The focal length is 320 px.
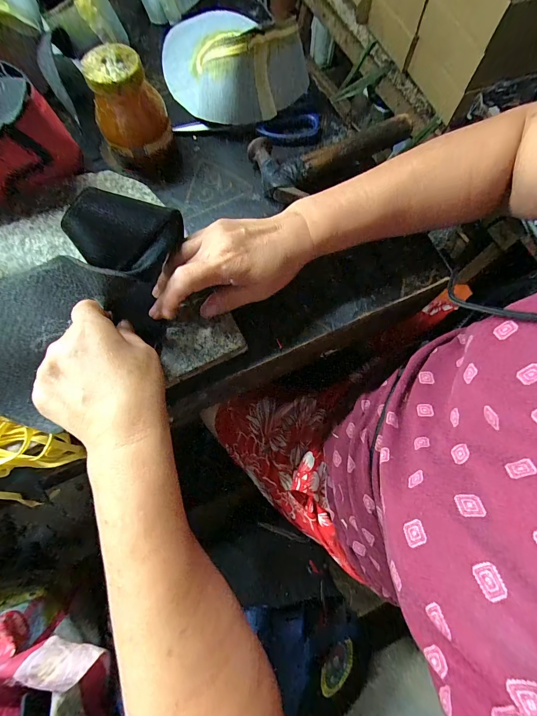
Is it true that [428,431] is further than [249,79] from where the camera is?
No

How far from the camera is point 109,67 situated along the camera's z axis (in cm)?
29.3

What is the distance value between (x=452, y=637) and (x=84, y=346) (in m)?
0.251

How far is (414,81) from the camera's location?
820 mm

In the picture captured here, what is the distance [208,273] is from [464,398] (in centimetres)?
21.1

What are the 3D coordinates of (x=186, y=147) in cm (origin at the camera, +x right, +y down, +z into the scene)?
(-10.1, -25.8, 38.6)

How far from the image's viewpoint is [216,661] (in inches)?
6.52

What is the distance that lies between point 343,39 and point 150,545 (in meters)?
1.397

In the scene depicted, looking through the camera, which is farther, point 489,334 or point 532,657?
point 489,334

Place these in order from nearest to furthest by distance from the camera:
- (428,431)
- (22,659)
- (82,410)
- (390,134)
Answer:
1. (82,410)
2. (428,431)
3. (22,659)
4. (390,134)

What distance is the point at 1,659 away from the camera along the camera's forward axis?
29.3cm

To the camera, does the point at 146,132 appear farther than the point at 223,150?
No

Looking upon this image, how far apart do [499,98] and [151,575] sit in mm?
779

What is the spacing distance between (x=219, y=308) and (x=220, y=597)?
0.683 ft

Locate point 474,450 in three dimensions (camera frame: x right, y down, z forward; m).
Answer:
(0.131, 0.059, 0.200)

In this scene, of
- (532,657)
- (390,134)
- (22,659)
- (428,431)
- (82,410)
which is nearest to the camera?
(532,657)

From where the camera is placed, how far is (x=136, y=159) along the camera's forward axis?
14.01 inches

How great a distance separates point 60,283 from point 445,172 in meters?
0.336

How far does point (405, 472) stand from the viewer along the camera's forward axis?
0.741 ft

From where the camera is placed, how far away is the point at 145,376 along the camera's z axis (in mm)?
209

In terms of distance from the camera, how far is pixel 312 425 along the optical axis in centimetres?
42.9

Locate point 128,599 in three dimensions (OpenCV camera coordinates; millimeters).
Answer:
(-76, 132, 172)

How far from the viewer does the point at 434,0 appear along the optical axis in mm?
626
